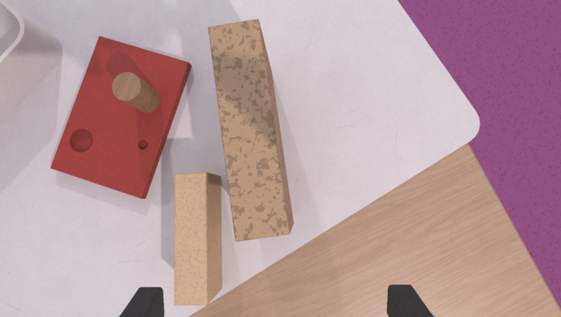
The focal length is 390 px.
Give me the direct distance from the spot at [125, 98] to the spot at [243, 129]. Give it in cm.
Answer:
11
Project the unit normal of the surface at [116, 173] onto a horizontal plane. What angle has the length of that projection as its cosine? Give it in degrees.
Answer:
90
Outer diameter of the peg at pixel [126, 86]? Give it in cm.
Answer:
2
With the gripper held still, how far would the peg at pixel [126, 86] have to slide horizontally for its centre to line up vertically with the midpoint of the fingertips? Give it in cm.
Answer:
17
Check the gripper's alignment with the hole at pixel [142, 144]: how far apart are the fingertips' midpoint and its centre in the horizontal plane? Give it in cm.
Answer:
14
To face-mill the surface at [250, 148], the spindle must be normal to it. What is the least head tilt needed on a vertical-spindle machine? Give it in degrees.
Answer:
0
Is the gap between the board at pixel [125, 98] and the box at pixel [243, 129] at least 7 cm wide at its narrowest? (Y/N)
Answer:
N
